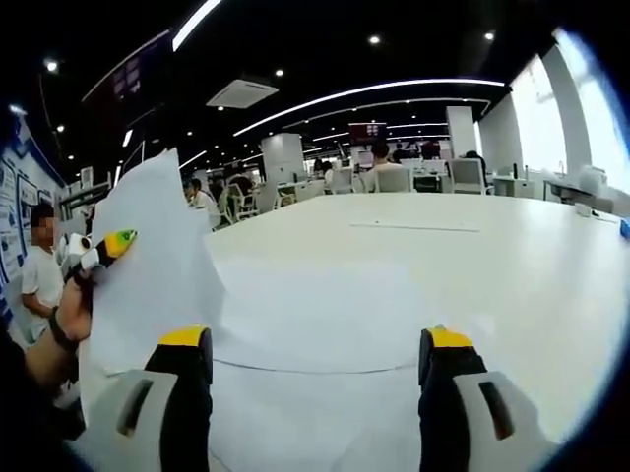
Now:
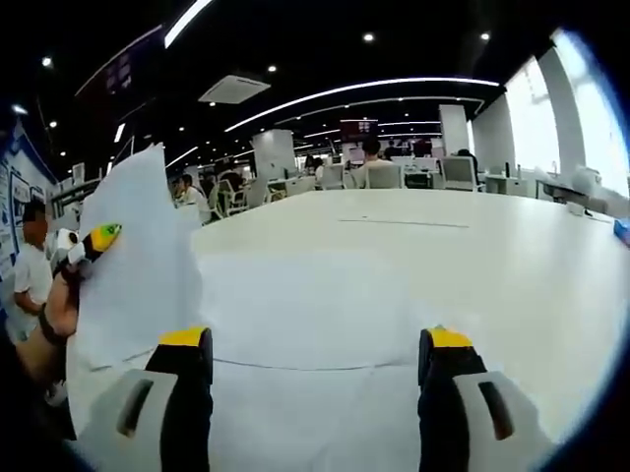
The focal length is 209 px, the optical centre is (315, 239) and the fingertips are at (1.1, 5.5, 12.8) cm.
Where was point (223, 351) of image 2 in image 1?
[234, 355]
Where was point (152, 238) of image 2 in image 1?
[169, 244]
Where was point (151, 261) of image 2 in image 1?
[168, 267]
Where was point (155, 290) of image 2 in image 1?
[173, 297]
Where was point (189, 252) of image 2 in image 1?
[209, 258]
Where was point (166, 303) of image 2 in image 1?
[185, 309]
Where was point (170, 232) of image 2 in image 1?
[187, 238]
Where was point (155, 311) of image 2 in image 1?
[172, 317]
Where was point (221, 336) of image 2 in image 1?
[236, 340]
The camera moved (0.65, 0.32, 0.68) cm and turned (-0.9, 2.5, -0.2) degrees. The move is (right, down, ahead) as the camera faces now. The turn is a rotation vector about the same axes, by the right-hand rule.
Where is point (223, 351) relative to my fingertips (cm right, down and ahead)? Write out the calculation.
Match in image 1: (234, 355)
Lens distortion: too large to triangulate
Depth by eye ≈ 13.8 cm
Right of the camera ≈ -7.3 cm
Down from the camera ≈ 8.9 cm
From the fingertips = (right, down, depth) - fingertips = (-7.3, 8.9, 13.8) - (1.1, 5.5, 12.8) = (-8.4, 3.4, 1.0) cm
Between the fingers? no
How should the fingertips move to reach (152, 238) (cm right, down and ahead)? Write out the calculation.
Match in image 1: (169, 244)
Lens distortion: too large to triangulate
Depth by eye ≈ 17.5 cm
Right of the camera ≈ -17.6 cm
Down from the camera ≈ -0.2 cm
From the fingertips = (right, down, depth) - fingertips = (-17.6, -0.2, 17.5) - (1.1, 5.5, 12.8) = (-18.7, -5.7, 4.7) cm
Between the fingers? no
